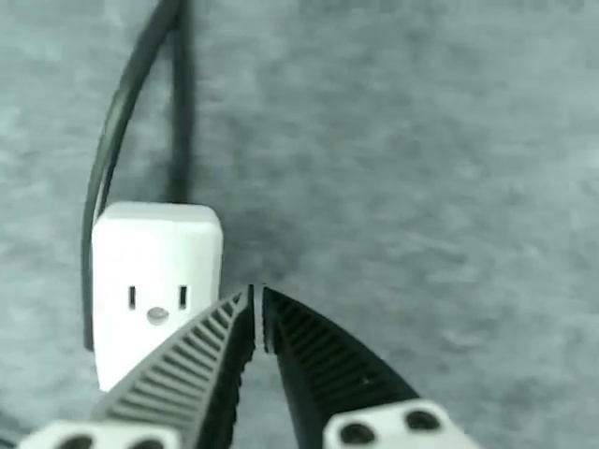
Prompt: The spot at pixel 113,216 and the spot at pixel 49,328: which of them is farther from the lens?
Response: the spot at pixel 49,328

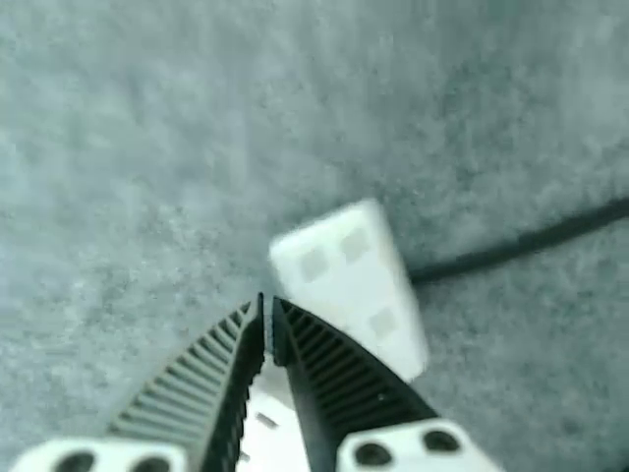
Prompt: The spot at pixel 160,397 and the spot at pixel 349,102: which of them is farther from the lens?
Response: the spot at pixel 349,102

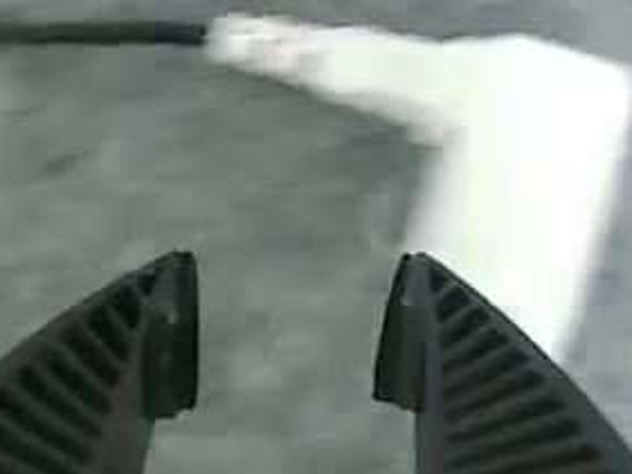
Prompt: The spot at pixel 235,418 and the spot at pixel 482,439: which of them is farther from the lens?
Response: the spot at pixel 235,418

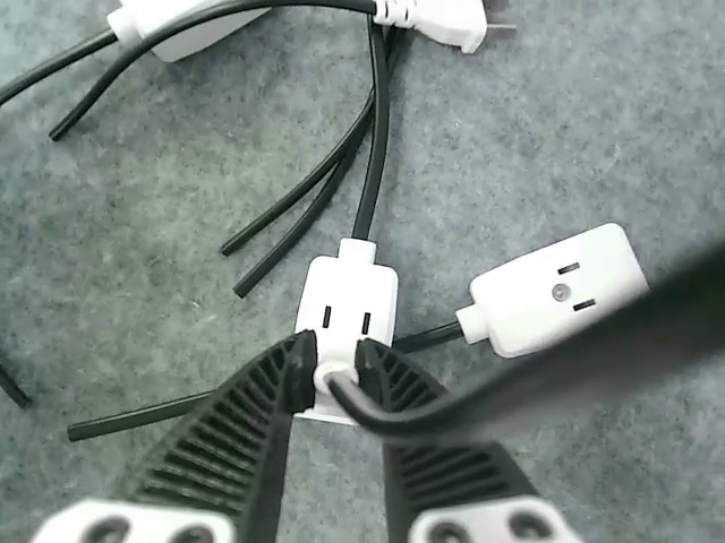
Prompt: The spot at pixel 629,209 and the socket @ 354,303: which of them is farther from the lens?
Response: the spot at pixel 629,209

